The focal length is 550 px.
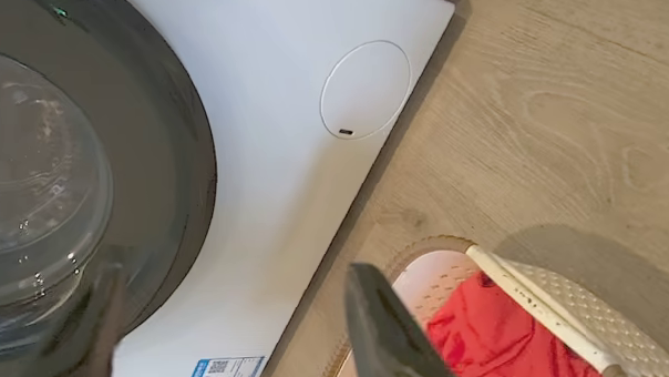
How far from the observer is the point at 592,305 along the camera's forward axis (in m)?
0.426

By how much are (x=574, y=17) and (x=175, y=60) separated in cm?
36.4

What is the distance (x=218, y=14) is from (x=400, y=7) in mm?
194

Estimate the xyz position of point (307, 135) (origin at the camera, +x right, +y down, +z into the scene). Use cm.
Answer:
(-3.2, -5.8, 60.8)

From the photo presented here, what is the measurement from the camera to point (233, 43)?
50.6 cm

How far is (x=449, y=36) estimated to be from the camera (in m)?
0.658

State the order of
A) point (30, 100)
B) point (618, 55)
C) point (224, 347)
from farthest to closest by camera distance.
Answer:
point (224, 347)
point (618, 55)
point (30, 100)

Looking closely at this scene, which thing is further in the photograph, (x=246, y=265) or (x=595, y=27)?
(x=246, y=265)

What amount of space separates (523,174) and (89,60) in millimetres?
410

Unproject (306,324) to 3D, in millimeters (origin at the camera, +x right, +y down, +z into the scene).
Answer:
(-44, 196, 796)

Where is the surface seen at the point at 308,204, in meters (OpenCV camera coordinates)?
(-0.034, 0.020, 0.666)

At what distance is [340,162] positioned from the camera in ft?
2.141

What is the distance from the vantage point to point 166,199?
1.726 feet

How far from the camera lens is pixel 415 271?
0.465 meters

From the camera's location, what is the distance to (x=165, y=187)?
1.701 feet

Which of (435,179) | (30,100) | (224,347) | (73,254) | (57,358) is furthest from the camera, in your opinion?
(224,347)

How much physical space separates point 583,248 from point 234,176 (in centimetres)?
33.1

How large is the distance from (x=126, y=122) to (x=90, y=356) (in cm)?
42.1

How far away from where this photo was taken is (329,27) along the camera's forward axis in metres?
0.548

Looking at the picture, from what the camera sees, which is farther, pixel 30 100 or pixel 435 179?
pixel 435 179

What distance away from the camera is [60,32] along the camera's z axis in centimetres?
39.4

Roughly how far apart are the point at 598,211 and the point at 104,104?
16.84 inches

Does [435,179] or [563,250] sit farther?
[435,179]
